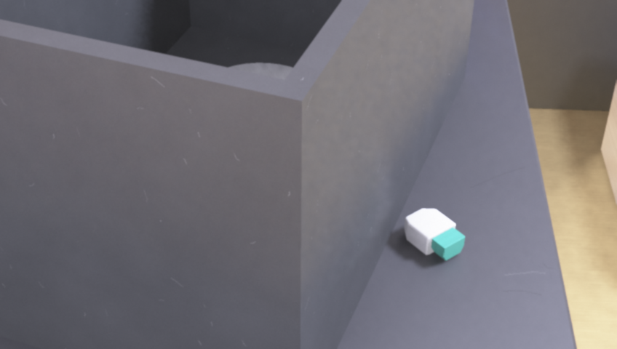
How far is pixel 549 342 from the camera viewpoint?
1.610 ft

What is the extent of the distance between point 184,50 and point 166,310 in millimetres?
290

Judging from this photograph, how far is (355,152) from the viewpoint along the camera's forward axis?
43.3 cm

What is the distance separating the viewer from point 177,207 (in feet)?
1.30

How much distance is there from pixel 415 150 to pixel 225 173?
207 millimetres

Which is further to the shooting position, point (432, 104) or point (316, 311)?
point (432, 104)

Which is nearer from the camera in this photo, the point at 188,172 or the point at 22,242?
the point at 188,172

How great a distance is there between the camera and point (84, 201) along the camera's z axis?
41.3cm

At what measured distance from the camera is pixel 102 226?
1.372 feet

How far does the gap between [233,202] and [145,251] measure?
0.06 m

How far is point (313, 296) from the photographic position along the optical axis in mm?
420

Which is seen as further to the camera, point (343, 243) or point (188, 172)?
point (343, 243)

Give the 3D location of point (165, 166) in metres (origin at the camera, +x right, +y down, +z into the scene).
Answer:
(-0.053, -0.003, 0.385)

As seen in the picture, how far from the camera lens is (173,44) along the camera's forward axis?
2.276 ft

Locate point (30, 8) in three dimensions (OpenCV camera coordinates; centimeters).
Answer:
(-14.0, -8.3, 52.3)

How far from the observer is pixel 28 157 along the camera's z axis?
41.0 cm

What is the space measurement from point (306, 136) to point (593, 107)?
1923 mm
